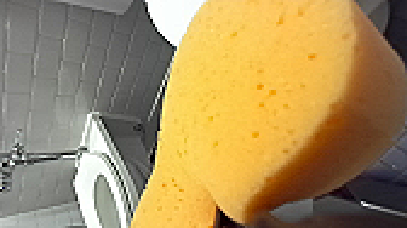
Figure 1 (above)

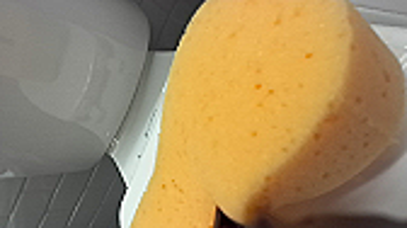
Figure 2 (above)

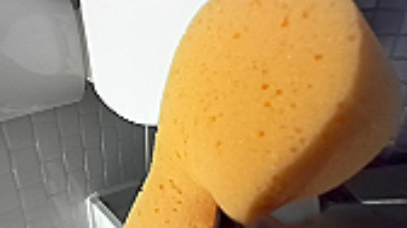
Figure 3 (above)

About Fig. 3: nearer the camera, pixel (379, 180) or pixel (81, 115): pixel (379, 180)
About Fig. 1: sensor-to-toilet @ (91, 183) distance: 89.7 cm
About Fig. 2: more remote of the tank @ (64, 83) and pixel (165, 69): pixel (165, 69)
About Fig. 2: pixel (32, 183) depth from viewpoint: 53.6 cm
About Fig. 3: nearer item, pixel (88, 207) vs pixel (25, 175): pixel (25, 175)
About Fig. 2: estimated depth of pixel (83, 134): 35.1 cm
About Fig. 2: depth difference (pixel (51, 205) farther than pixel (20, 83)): 32.8 cm
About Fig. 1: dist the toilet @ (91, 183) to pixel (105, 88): 41.6 cm
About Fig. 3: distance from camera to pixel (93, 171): 95.4 cm
